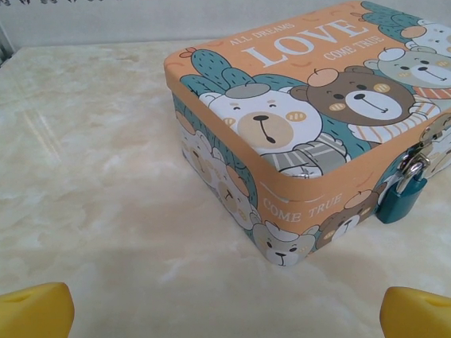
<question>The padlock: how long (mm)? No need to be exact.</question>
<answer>45 millimetres.</answer>
